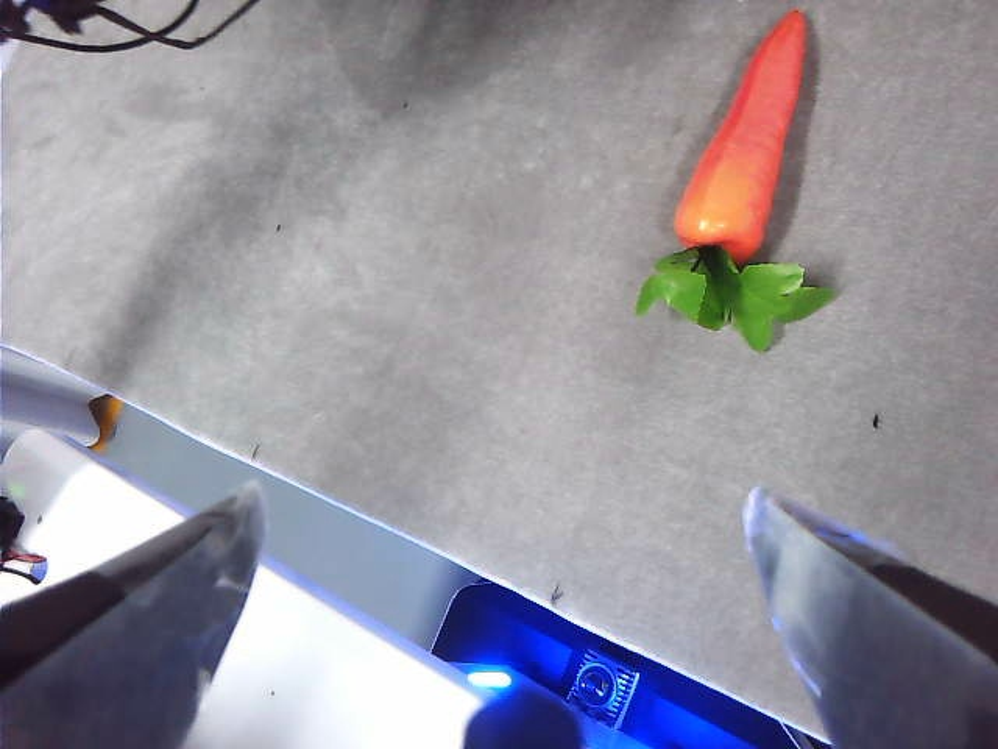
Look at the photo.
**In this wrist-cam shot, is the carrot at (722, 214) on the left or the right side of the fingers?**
Right.

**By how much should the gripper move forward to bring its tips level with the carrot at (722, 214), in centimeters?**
20.5 centimeters.

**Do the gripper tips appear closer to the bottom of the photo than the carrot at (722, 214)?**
Yes.

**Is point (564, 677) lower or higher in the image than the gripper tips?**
Lower.

